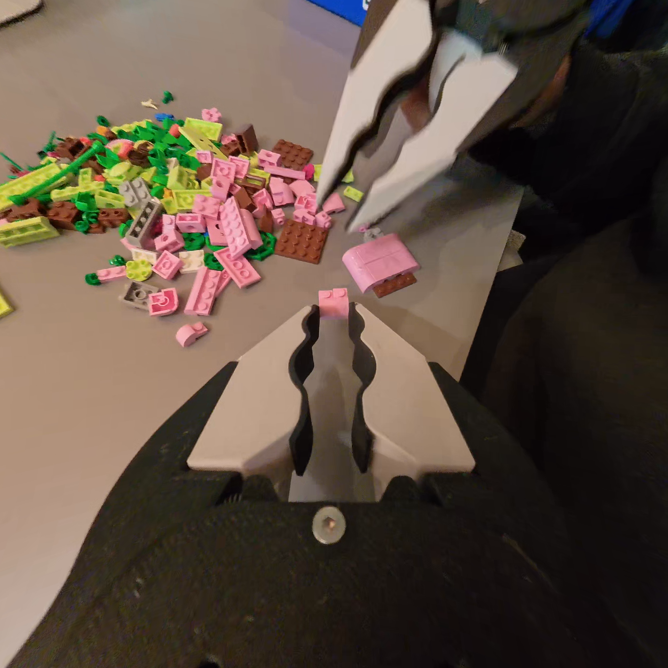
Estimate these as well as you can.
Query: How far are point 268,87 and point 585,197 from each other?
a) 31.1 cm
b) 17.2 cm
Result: a) 31.1 cm
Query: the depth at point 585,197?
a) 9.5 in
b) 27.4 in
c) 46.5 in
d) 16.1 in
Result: a) 9.5 in
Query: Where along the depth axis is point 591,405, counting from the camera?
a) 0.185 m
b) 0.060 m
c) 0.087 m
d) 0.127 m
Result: d) 0.127 m
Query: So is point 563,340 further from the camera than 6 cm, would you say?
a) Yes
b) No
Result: a) Yes
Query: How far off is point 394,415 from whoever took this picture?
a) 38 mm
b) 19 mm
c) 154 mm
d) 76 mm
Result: d) 76 mm
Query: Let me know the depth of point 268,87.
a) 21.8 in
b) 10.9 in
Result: b) 10.9 in
